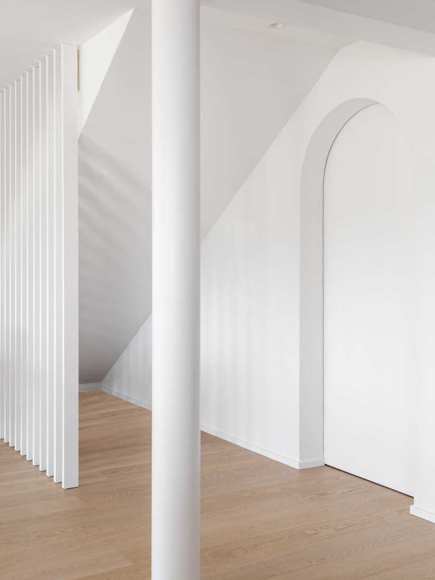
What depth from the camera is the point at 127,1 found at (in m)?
3.46

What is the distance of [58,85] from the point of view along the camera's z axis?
14.0ft

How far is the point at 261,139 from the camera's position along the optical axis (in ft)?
15.7

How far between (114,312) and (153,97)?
392 cm

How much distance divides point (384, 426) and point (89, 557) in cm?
189

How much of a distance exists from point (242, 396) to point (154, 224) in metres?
2.75

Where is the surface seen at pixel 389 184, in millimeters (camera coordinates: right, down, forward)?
(1018, -623, 4243)

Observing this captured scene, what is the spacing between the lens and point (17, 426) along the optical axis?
5.09 m

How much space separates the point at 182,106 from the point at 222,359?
3.05 meters

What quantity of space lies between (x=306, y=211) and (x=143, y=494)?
78.6 inches

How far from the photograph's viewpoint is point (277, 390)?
4900 millimetres

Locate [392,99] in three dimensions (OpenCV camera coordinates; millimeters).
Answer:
(973, -1062, 3964)

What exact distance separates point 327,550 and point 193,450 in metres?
1.03

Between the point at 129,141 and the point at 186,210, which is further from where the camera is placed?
the point at 129,141

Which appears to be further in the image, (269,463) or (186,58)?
(269,463)

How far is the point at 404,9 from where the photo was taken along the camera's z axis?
10.9 ft

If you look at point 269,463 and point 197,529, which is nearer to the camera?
point 197,529

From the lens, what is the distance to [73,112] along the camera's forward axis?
4.24m

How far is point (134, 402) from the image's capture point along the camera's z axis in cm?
687

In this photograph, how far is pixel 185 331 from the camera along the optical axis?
2787 millimetres

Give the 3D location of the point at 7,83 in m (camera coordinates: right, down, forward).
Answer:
(-1.46, -1.43, 4.95)
